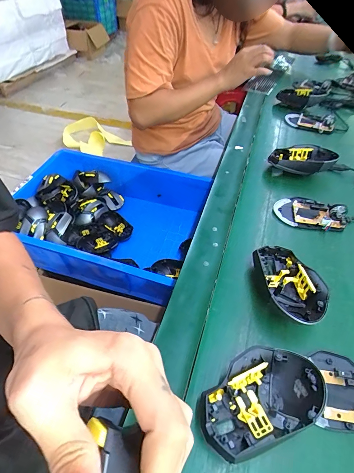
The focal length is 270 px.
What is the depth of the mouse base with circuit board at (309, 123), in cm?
63.9
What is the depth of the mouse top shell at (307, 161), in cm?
51.5
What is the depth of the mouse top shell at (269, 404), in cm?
26.2
